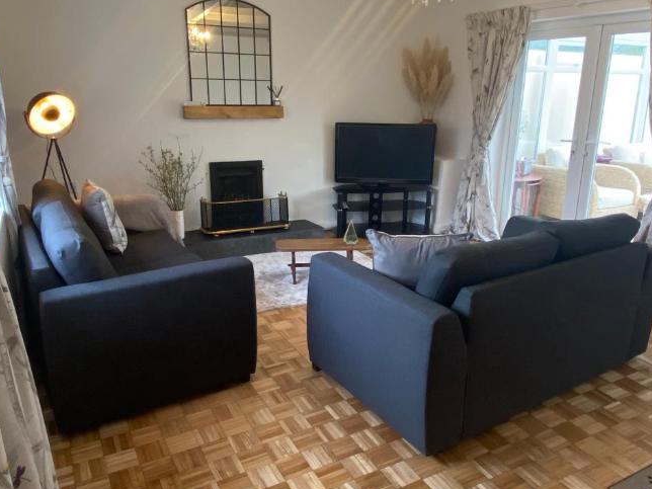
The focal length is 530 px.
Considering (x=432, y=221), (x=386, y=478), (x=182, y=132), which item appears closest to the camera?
(x=386, y=478)

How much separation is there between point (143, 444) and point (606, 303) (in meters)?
2.24

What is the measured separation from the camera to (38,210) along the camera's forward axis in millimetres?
2797

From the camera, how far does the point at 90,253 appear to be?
2.26 meters

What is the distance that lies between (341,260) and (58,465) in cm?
146

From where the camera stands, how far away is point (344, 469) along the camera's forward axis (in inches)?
85.0

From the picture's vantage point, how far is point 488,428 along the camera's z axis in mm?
2336

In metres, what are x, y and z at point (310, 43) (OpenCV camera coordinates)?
(-0.15, -2.00, 5.13)

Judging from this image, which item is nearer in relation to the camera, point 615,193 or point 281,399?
point 281,399

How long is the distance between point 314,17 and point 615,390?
413 cm

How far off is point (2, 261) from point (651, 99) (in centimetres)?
412

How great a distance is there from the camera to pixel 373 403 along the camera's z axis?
7.80ft

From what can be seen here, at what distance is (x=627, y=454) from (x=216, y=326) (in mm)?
1888

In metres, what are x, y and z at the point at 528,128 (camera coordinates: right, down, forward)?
(1.95, -1.12, 5.00)

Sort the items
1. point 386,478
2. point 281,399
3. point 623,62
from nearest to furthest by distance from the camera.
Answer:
1. point 386,478
2. point 281,399
3. point 623,62

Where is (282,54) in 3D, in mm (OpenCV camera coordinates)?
(-414, -1846, 5025)

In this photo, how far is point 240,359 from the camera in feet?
8.69

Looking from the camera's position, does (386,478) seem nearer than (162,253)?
Yes

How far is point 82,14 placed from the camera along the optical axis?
4169 millimetres

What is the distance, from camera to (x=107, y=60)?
4335 mm

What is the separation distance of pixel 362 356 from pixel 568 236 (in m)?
1.10

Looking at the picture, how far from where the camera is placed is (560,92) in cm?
459

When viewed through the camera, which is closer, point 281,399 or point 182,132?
point 281,399
